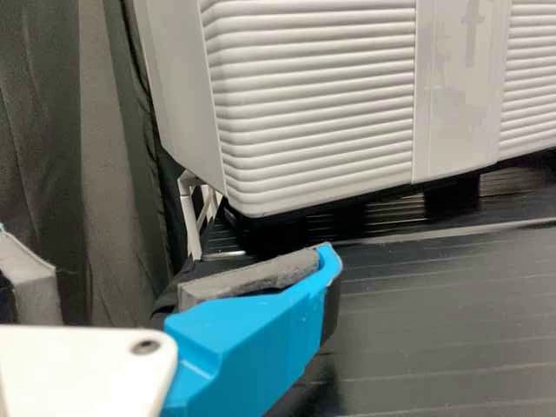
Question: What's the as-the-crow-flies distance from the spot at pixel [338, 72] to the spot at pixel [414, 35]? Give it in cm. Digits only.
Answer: 5.1

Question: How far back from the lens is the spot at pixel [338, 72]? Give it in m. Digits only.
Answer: 0.214

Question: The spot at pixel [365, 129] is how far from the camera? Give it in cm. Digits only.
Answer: 23.1

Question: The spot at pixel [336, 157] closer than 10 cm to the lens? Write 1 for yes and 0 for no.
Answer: 0

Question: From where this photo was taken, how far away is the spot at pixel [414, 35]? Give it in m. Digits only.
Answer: 0.221

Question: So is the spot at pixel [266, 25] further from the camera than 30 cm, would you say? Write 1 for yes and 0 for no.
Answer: 0

